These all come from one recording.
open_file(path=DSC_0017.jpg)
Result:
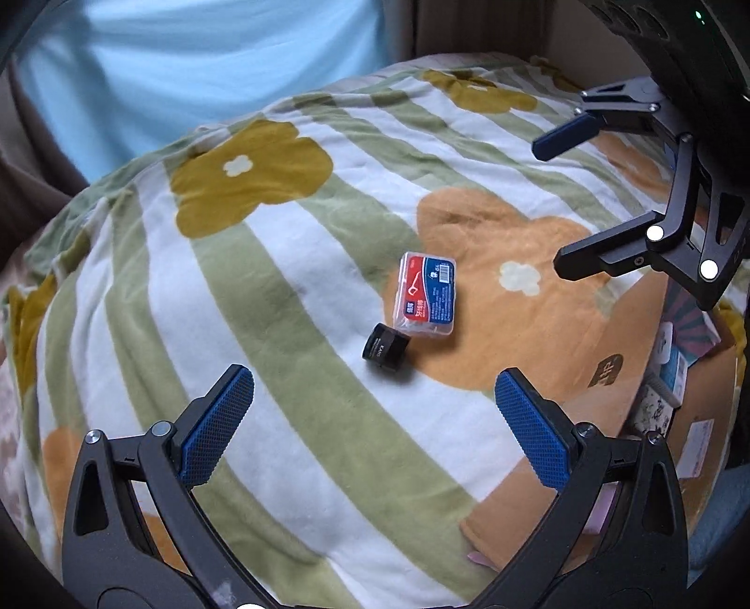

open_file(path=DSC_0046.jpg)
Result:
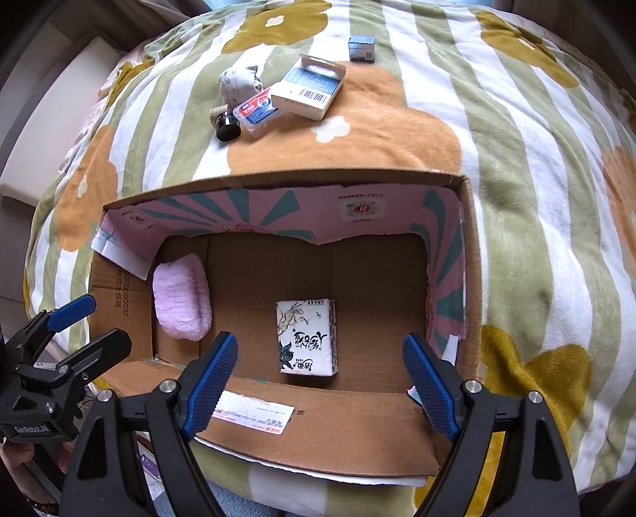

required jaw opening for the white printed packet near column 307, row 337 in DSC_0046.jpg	4.9cm.
